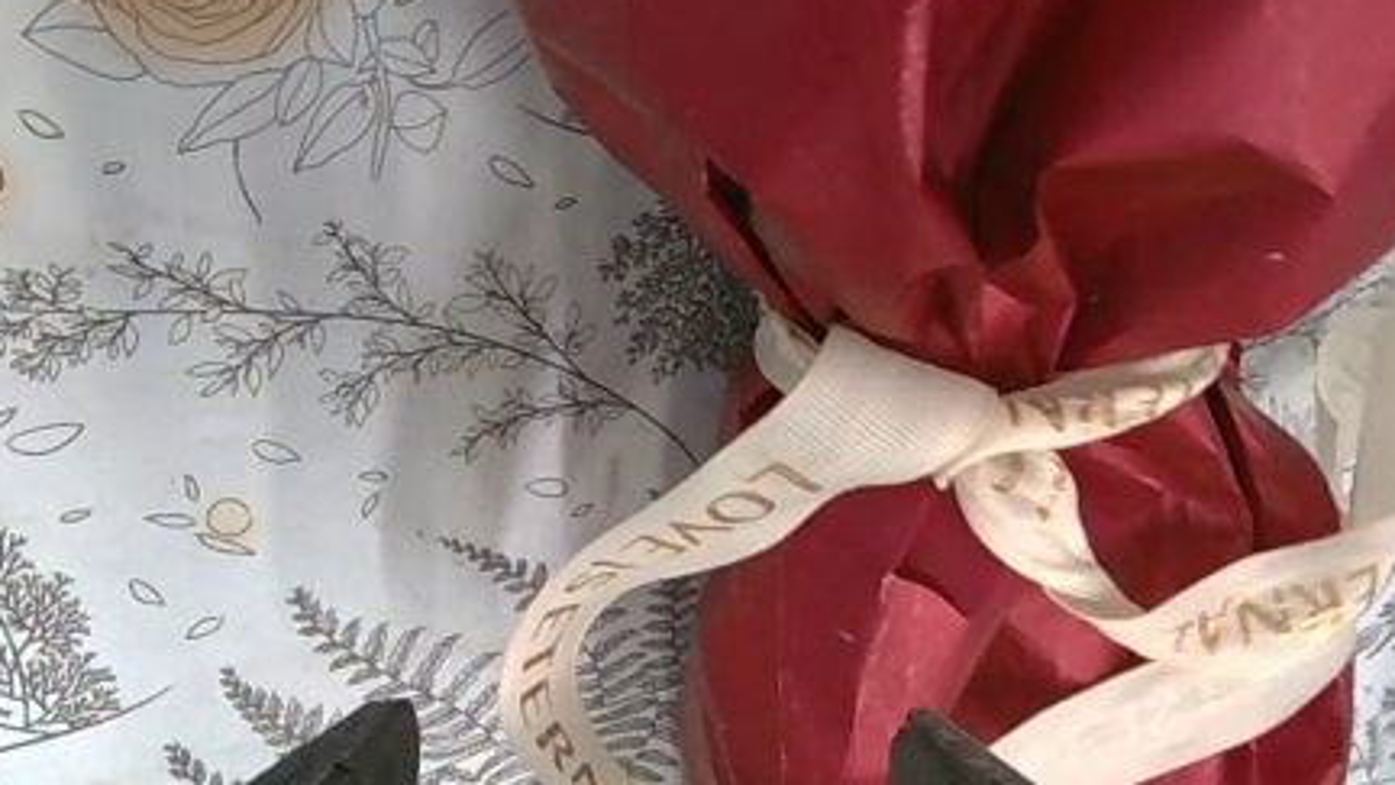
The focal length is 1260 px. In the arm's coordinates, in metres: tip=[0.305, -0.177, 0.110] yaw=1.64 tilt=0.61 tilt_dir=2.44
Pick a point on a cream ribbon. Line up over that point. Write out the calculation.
Cream ribbon: at (1257, 634)
Where the gripper would land: (416, 462)
Offset right in the picture ≈ 0.125 m
Offset up in the picture ≈ -0.023 m
Picture right, in the arm's axes = (cos(yaw), sin(yaw)) = (cos(1.64), sin(1.64)) = (-0.069, 0.998)
Picture up, in the arm's axes = (-sin(yaw), cos(yaw)) = (-0.998, -0.069)
Move = offset right × picture right + offset up × picture up = 0.125 × (-0.069, 0.998) + (-0.023) × (-0.998, -0.069) = (0.014, 0.126) m
Goal = tip + move = (0.305, -0.177) + (0.014, 0.126) = (0.319, -0.051) m
Length of the move = √(0.014² + 0.126²) = 0.127 m
Lined up before moving (within 0.02 m)? 0.127 ≥ 0.02, so no
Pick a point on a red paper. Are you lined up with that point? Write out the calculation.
Red paper: at (1041, 75)
Where the gripper would land: (416, 462)
Offset right in the picture ≈ 0.049 m
Offset up in the picture ≈ 0.071 m
Picture right, in the arm's axes = (cos(yaw), sin(yaw)) = (cos(1.64), sin(1.64)) = (-0.069, 0.998)
Picture up, in the arm's axes = (-sin(yaw), cos(yaw)) = (-0.998, -0.069)
Move = offset right × picture right + offset up × picture up = 0.049 × (-0.069, 0.998) + 0.071 × (-0.998, -0.069) = (-0.074, 0.044) m
Goal = tip + move = (0.305, -0.177) + (-0.074, 0.044) = (0.231, -0.133) m
Length of the move = √((-0.074)² + 0.044²) = 0.086 m
Lined up (within 0.02 m)? 0.086 ≥ 0.02, so no
